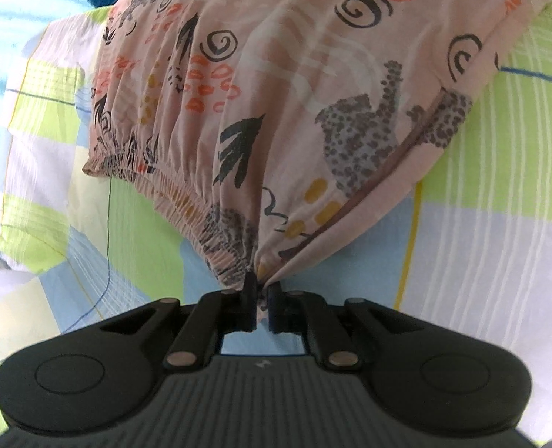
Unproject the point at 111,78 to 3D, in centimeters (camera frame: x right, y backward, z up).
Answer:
(-19.8, -26.0, 17.7)

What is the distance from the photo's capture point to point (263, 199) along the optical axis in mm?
158

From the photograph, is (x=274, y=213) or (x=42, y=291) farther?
(x=42, y=291)

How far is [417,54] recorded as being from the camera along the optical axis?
9.9 centimetres

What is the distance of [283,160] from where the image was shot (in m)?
0.148

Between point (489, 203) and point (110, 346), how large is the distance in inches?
5.95

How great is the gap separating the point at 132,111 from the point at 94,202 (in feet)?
0.577

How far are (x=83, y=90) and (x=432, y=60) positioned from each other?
513 mm

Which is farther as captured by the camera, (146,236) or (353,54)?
(146,236)

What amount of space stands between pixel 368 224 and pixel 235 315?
71 millimetres

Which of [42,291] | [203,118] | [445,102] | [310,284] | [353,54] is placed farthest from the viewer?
[42,291]

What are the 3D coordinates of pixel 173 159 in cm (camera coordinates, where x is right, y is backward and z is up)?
(-8.2, -20.7, 5.2)

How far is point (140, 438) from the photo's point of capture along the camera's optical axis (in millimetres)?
36

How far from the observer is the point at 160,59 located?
0.209m

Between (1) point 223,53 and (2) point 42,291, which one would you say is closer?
(1) point 223,53

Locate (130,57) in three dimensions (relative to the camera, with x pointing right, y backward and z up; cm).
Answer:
(-16.8, -24.7, 19.5)

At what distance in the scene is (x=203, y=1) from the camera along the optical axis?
0.171m

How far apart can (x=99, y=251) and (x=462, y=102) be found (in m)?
0.431

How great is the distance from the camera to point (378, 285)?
0.130 metres

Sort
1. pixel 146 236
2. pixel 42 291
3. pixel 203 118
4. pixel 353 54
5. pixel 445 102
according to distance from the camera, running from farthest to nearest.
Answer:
pixel 42 291, pixel 146 236, pixel 203 118, pixel 353 54, pixel 445 102

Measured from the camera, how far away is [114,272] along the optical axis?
312 mm

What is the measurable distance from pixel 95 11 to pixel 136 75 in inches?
16.58

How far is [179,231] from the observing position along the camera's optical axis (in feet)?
0.715
